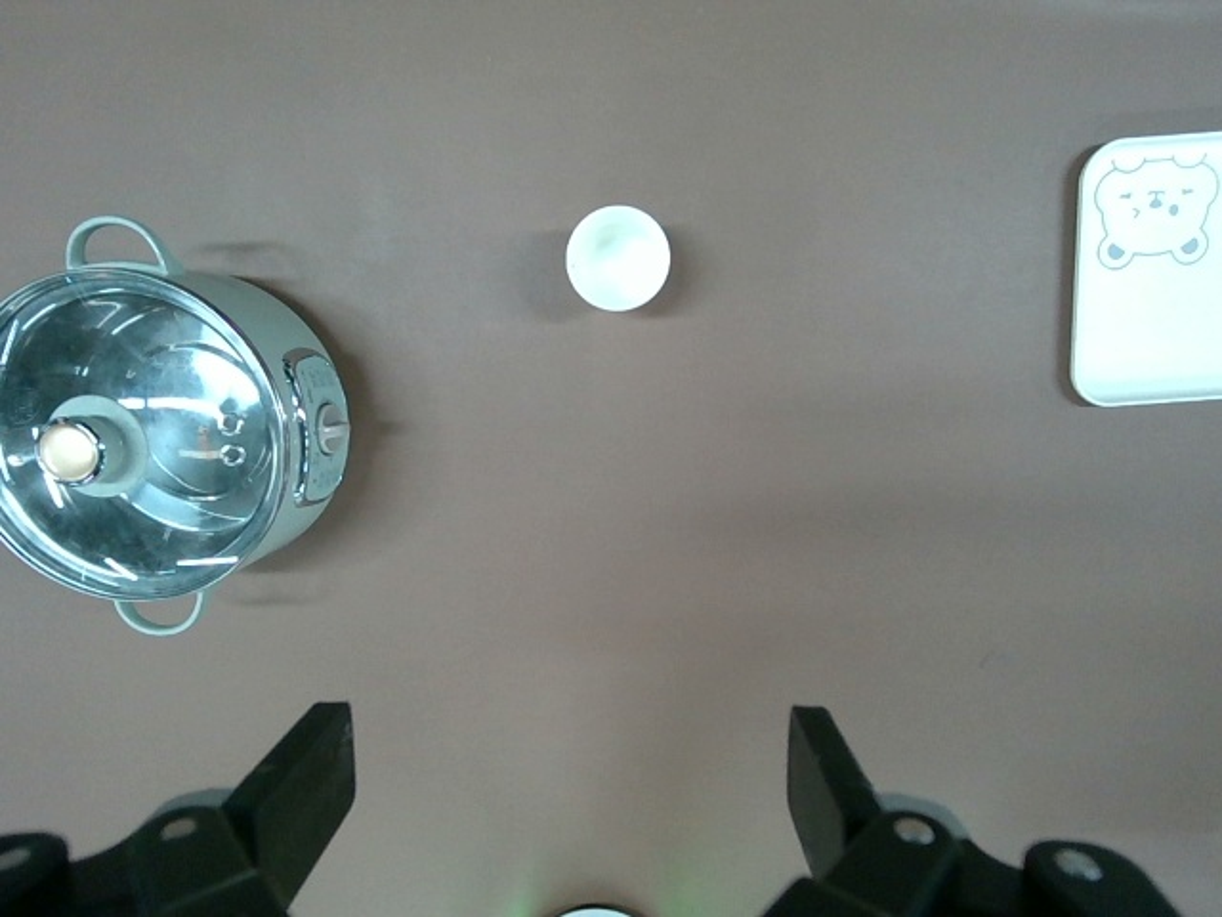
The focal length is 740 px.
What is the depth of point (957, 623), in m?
0.690
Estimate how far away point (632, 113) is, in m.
0.612
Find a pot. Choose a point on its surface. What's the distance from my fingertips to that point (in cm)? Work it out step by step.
Where the fingertips would meet: at (570, 746), depth ≈ 16.4 cm
Pot: at (176, 405), depth ≈ 58.8 cm
Forward = object depth - fingertip depth = 58.8 - 16.4 = 42.4 cm
Right of the fingertips ≈ -34.2 cm
Down from the fingertips ≈ -11.1 cm
Total distance = sqrt(forward^2 + right^2 + down^2) = sqrt(42.4^2 + (-34.2)^2 + (-11.1)^2) = 55.6 cm
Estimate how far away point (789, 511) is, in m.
0.671
